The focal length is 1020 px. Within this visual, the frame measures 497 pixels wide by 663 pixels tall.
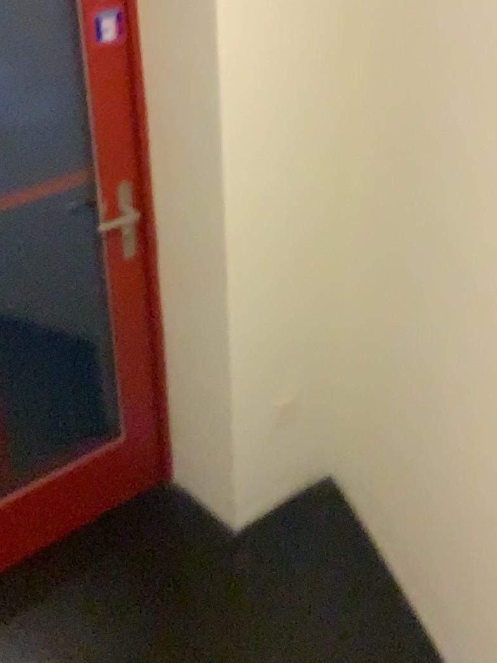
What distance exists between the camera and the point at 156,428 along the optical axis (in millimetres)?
3211

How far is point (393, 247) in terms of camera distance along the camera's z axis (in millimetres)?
2516

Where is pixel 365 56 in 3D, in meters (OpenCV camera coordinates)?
(0.29, -0.67, 2.45)

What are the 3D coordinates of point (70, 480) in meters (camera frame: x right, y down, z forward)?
(-0.53, 0.44, 3.12)

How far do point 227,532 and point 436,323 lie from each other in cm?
113

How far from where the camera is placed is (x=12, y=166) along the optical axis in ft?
12.0

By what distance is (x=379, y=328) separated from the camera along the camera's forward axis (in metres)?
2.75

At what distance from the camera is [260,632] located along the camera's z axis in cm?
283

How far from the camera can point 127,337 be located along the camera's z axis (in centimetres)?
301

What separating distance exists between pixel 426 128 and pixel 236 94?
19.0 inches

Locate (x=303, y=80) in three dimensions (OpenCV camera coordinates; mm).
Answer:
(136, -621, 2496)

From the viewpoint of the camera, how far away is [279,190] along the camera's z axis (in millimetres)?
2662

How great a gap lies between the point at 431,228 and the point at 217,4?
2.27 feet

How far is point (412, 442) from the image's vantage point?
2.62 metres

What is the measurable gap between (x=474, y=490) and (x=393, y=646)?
664 millimetres

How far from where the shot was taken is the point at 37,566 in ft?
10.00
